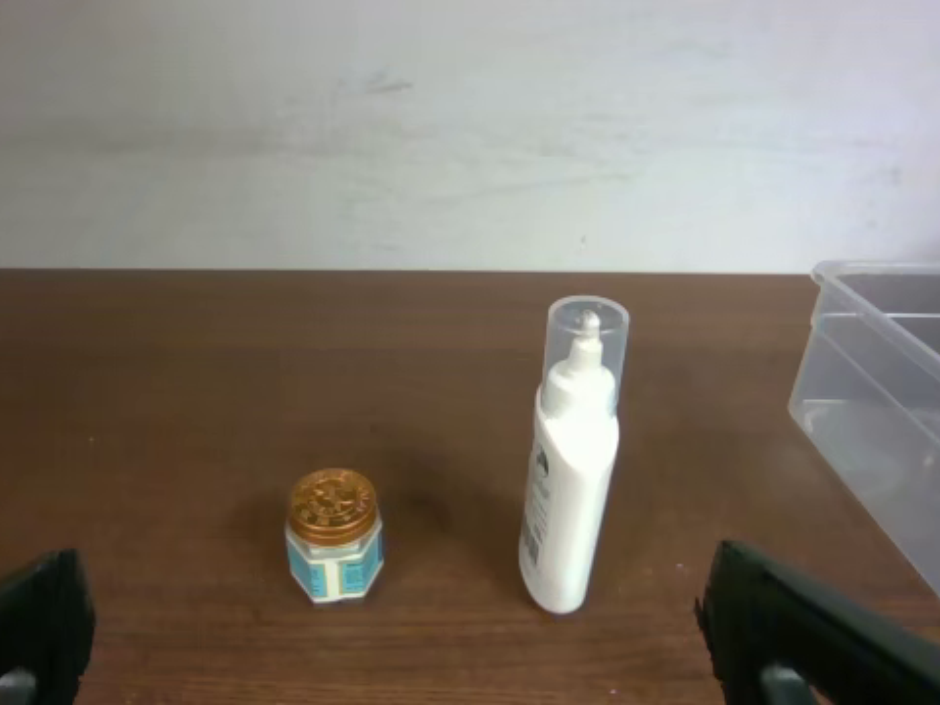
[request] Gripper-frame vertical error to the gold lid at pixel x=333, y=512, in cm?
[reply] 10.9 centimetres down.
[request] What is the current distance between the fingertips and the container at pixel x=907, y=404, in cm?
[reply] 33.1 centimetres.
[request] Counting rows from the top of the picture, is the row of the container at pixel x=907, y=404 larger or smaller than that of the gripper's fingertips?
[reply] Smaller.
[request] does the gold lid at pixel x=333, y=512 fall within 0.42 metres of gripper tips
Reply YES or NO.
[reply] YES.
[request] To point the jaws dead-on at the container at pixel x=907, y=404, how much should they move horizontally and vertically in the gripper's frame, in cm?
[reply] 25.0 centimetres right and 8.7 centimetres down.
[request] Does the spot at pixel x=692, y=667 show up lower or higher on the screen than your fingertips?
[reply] Lower.
